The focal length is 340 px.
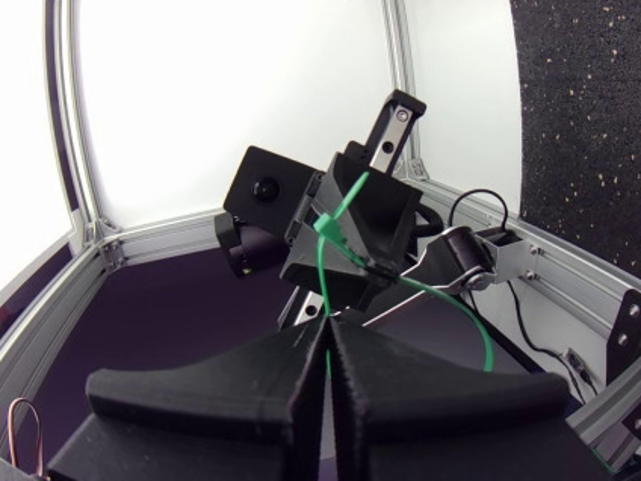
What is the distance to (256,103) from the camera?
2.230 feet

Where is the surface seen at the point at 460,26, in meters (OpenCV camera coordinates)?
(0.242, -0.373, 0.479)

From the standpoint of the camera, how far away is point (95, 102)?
591 millimetres

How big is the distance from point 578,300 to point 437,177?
43.2 cm

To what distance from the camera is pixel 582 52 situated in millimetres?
260

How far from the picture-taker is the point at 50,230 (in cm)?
52.2

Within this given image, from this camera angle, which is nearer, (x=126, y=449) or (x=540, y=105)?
(x=126, y=449)

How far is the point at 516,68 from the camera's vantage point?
1.277ft

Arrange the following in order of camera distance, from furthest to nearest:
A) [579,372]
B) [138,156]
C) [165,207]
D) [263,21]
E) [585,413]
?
1. [165,207]
2. [138,156]
3. [263,21]
4. [579,372]
5. [585,413]

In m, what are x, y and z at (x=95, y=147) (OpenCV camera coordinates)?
(-0.500, -0.202, 0.625)

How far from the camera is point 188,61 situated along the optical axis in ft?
2.016

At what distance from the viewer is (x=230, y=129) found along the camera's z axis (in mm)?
687

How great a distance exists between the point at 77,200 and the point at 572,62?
35.54 inches

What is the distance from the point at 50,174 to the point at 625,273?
945mm

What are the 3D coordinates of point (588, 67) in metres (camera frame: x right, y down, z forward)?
(0.300, -0.193, 0.260)

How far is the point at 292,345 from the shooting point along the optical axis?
0.076 metres

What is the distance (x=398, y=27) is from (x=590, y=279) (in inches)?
25.34

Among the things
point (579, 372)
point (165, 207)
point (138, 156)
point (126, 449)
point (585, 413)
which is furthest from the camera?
point (165, 207)

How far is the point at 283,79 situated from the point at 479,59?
15.86 inches

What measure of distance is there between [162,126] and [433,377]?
0.745 m

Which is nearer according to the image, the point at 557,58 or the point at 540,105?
the point at 557,58

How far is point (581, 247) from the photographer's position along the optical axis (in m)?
0.344

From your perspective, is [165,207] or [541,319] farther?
[165,207]
